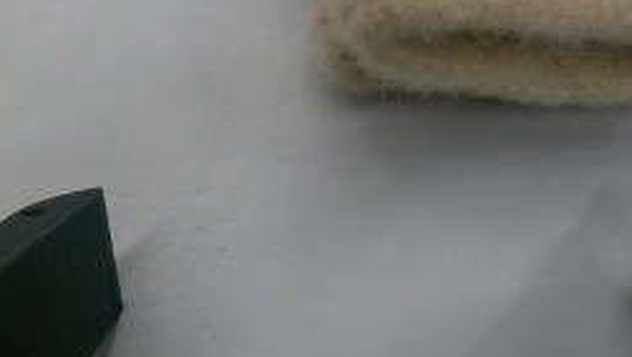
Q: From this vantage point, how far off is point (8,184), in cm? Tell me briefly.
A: About 11.0 cm from the camera.
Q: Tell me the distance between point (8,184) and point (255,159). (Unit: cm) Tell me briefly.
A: Straight line: 4.8 cm.
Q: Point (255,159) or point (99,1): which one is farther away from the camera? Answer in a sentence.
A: It's point (99,1).
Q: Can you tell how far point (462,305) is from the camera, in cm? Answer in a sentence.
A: It's 9.5 cm away.
